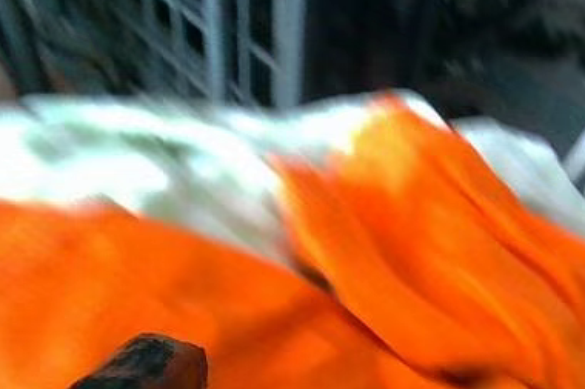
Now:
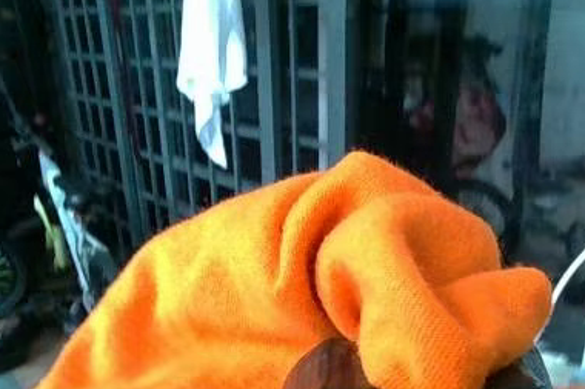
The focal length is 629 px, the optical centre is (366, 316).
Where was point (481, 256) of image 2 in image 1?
moved
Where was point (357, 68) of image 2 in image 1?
out of view
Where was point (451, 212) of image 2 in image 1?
moved
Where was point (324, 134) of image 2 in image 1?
out of view
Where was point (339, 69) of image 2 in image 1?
out of view
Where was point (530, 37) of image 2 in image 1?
out of view
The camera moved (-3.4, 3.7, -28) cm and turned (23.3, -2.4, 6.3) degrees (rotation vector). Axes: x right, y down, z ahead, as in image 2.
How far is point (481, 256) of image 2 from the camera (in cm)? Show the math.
In image 1: it moved, so can't triangulate
Depth ≈ 8.9 cm
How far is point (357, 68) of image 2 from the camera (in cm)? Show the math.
In image 1: out of view, so can't triangulate
Depth ≈ 122.4 cm
